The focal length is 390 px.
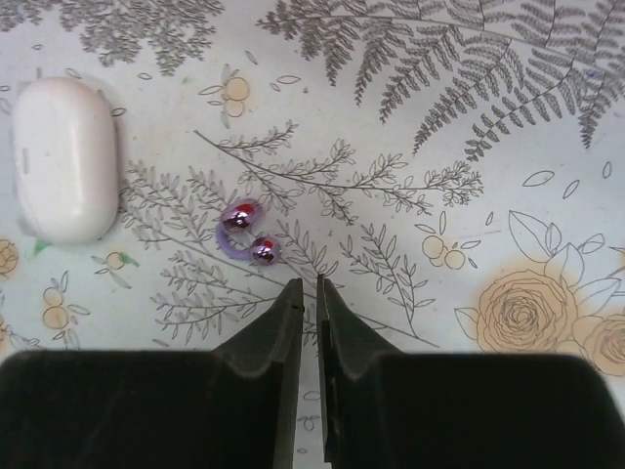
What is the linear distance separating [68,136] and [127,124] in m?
0.026

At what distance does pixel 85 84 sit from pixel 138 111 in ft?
0.088

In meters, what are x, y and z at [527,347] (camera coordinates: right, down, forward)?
(0.091, 0.046, 0.161)

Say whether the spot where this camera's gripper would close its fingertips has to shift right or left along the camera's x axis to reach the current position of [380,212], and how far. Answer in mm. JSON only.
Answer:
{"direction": "right", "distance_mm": 30}

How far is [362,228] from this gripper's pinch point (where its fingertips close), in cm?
3.5

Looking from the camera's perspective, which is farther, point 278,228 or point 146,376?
point 278,228

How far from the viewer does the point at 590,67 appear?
0.484 ft

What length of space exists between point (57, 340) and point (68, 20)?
145mm

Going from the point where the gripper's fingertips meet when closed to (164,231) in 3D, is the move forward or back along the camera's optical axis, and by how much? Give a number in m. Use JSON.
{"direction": "forward", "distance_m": 0.021}

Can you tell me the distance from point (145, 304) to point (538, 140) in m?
0.182

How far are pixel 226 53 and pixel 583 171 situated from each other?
0.153 m

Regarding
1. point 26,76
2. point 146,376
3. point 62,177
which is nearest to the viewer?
point 146,376

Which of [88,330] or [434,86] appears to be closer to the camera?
[434,86]

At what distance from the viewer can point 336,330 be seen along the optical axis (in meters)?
0.092

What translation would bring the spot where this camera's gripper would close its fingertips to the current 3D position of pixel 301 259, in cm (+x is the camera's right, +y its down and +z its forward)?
(-0.4, -1.0, 1.6)

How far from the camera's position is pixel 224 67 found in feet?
0.525

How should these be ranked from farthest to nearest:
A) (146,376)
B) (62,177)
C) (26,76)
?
1. (26,76)
2. (62,177)
3. (146,376)

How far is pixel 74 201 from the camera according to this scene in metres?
0.150

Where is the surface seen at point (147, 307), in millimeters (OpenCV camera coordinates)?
(-75, 31, 174)

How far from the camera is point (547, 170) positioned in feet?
0.502

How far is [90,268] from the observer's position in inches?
6.89

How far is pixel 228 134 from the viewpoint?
16.3 cm

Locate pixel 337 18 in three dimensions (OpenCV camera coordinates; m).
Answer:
(0.010, -0.089, 0.154)

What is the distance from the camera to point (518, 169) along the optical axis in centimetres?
15.4

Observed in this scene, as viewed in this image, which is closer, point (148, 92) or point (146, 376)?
point (146, 376)

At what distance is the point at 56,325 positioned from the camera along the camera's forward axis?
180 millimetres

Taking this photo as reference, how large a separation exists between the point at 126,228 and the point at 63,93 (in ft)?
0.192
